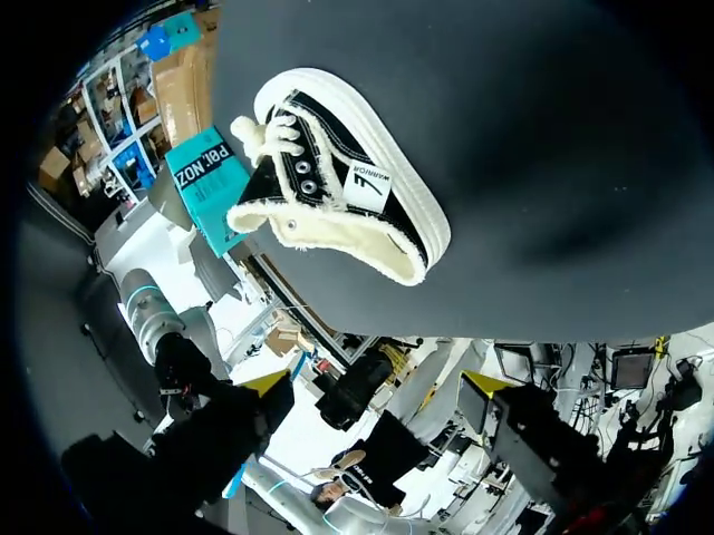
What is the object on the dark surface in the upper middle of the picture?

It is a black canvas shoe with cream fleecy trim and a thick white sole.

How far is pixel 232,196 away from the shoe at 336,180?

15.7 inches

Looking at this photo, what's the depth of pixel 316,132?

6.1 inches

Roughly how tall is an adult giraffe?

About 4.5 to 5.5 metres.

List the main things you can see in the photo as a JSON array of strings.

["shoe", "dark grey surface", "teal box", "cardboard boxes", "shelving", "robot arm", "gripper fingers", "person", "cables"]

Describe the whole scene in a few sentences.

A wide, tilted view shows a single black and cream item of footwear resting on a dark grey surface, with a teal box near the surface's edge. Beyond it is a cluttered room with robot arms, shelves of boxes, cables and a person in dark clothing. Two dark gripper fingers with yellow parts reach in from the bottom.

